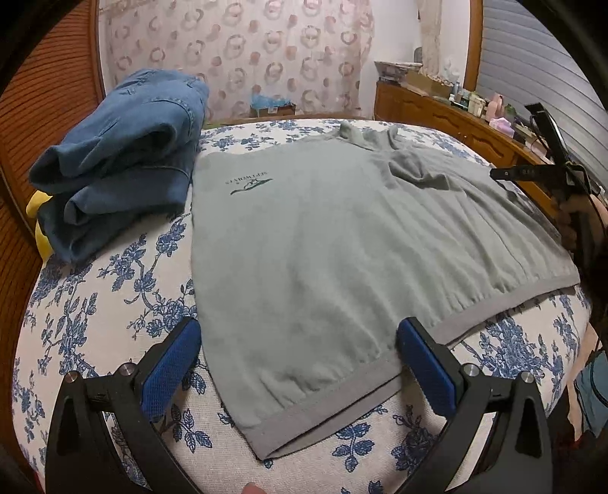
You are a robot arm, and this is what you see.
- the spot at pixel 463,352 distance from viewpoint: 0.096 meters.
- the spot at pixel 357,268 depth (from camera): 0.126 meters.
- distance camera to the spot at pixel 425,132: 0.337 meters.
- the spot at pixel 271,340 distance to camera: 0.101 meters.
- the spot at pixel 379,296-the spot at pixel 241,113 closer to camera: The spot at pixel 379,296.
- viewer distance to the spot at pixel 434,328: 0.103 meters.
- estimated 3D distance, the spot at pixel 357,268 to the spot at pixel 425,132: 0.369 meters.
